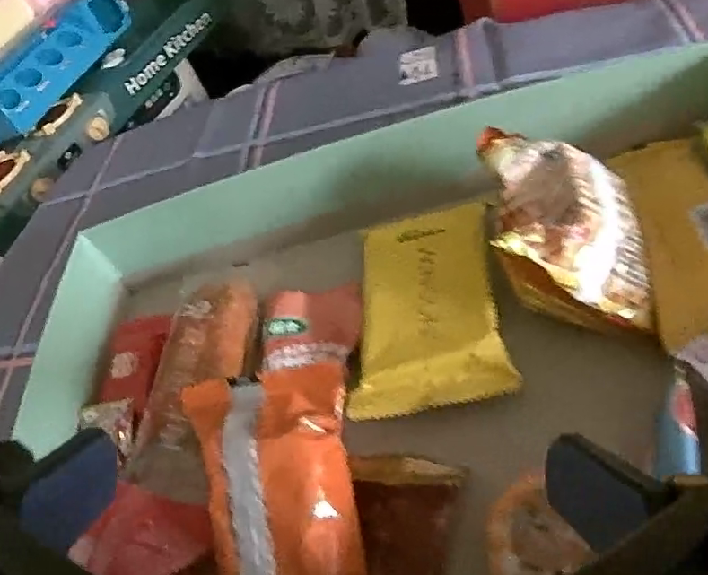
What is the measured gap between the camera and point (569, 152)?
0.844 ft

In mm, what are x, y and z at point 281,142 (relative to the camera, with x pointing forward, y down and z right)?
(460, -102, -51)

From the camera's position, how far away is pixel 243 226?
36.2 centimetres

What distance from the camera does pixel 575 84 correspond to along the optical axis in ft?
0.99

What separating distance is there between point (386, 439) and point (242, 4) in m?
0.91

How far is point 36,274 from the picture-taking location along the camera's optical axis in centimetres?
47.1

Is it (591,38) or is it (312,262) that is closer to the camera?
(312,262)

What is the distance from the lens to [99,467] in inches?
4.44

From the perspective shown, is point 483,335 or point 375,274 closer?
point 483,335

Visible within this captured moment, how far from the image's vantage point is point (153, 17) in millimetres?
925

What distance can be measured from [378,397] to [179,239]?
0.539ft

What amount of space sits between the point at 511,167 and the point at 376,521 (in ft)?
0.49

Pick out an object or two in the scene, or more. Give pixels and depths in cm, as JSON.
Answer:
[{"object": "green box", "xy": [89, 296], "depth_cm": 36.1}, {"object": "orange pack", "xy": [282, 493], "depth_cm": 22.9}]

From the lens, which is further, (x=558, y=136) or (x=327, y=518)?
(x=558, y=136)

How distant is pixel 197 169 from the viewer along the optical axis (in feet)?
1.56

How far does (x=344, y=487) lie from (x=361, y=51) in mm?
753

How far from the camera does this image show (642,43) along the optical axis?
1.292 feet

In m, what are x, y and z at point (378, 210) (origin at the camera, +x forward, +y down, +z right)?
(0.355, -0.041, 0.013)
